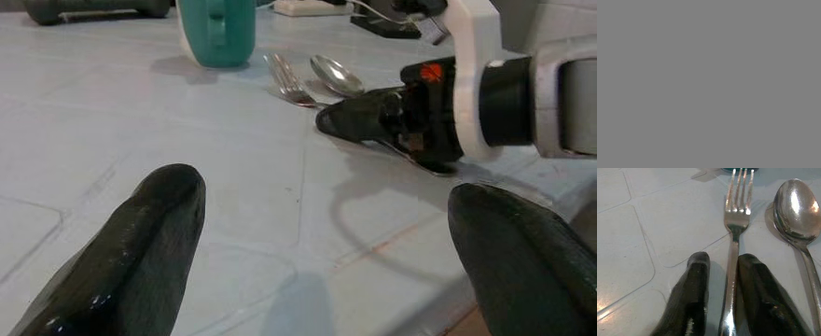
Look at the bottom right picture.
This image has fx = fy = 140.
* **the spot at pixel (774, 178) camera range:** 17.9 centimetres.
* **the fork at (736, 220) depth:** 12.9 centimetres.
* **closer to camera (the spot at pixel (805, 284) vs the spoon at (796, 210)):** The spot at pixel (805, 284).
